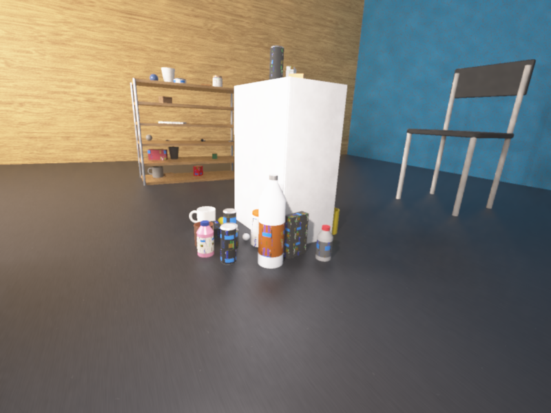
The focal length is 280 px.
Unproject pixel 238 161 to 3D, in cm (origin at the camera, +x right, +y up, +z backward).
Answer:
(-16.9, 20.7, -128.3)

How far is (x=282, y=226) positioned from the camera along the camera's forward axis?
915mm

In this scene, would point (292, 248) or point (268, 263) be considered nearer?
point (268, 263)

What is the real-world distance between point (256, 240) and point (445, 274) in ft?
2.200

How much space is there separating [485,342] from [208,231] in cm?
83.0

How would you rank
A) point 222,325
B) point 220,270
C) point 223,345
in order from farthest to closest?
point 220,270 > point 222,325 > point 223,345

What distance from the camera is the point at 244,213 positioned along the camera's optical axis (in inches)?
51.40

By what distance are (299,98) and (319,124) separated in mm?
130

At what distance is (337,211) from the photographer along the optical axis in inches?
48.08

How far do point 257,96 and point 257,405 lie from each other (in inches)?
38.15

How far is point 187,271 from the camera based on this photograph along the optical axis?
0.902 metres

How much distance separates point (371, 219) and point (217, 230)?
2.625ft

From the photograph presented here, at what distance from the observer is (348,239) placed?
1.199m

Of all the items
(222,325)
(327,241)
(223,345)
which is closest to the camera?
(223,345)

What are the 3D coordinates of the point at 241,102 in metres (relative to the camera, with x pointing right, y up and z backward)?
(-0.145, 0.443, -1.187)

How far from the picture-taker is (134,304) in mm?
735

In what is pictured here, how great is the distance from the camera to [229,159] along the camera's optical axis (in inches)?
90.91

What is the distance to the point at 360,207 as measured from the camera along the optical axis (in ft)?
5.472

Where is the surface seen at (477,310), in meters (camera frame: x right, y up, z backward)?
(0.558, -0.286, -0.771)

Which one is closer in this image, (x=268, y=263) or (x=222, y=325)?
(x=222, y=325)

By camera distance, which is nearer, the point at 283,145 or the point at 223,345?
the point at 223,345

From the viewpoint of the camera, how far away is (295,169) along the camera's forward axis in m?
1.008

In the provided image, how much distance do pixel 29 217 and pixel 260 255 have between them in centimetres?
116.1
